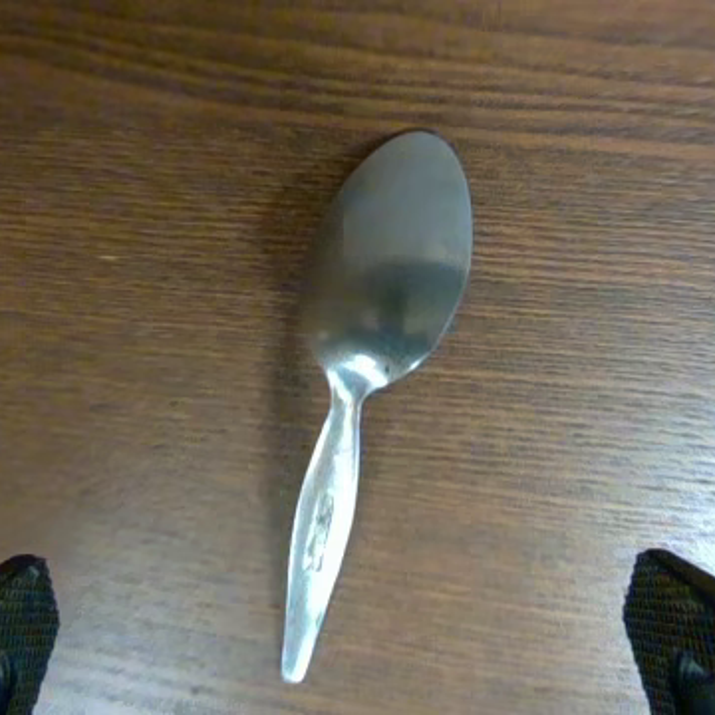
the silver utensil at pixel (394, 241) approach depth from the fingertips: 3.7 cm
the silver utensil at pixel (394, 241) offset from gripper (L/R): 0.9 cm right
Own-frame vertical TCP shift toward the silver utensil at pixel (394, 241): up
